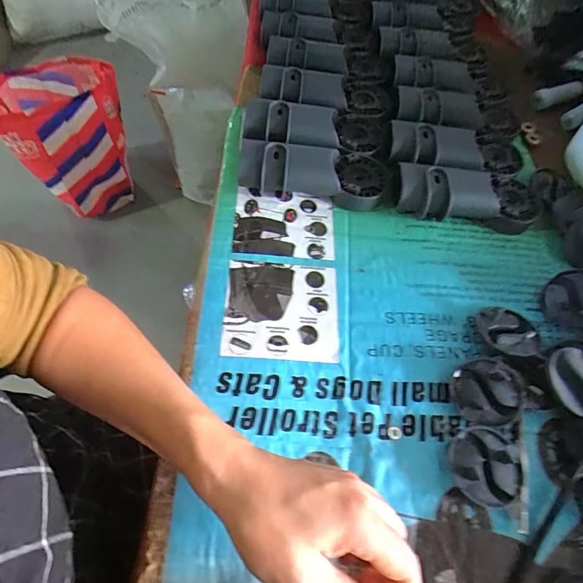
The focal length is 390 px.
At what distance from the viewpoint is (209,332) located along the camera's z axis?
0.345 m

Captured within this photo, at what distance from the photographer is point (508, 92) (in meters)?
0.517

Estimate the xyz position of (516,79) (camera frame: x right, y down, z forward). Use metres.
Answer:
(0.311, -0.293, 0.539)

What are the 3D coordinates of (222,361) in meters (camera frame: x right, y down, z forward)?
(-0.059, 0.060, 0.335)

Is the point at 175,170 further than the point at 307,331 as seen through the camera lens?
Yes

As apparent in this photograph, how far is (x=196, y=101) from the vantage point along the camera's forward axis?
3.669ft

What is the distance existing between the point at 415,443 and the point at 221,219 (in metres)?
0.283

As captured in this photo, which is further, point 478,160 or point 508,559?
point 478,160

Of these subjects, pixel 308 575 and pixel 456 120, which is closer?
pixel 308 575

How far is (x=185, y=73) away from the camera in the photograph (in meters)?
1.012

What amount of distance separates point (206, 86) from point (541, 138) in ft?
2.771

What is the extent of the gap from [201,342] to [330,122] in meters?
0.281

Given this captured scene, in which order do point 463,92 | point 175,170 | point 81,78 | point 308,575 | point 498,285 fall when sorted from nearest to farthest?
point 308,575, point 498,285, point 463,92, point 81,78, point 175,170

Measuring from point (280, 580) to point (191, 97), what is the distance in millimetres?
1169

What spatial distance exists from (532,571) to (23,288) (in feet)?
1.307

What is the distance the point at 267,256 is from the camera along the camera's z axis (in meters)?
0.391

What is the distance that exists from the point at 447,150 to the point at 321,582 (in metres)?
0.426

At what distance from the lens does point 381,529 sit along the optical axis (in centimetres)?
20.8

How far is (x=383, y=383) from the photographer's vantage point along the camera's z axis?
1.118 feet

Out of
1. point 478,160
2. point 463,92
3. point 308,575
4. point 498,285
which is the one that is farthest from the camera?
point 463,92

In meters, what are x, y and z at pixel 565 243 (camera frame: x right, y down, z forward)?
(0.297, -0.052, 0.423)

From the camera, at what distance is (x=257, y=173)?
42.5 centimetres

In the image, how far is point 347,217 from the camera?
16.86 inches
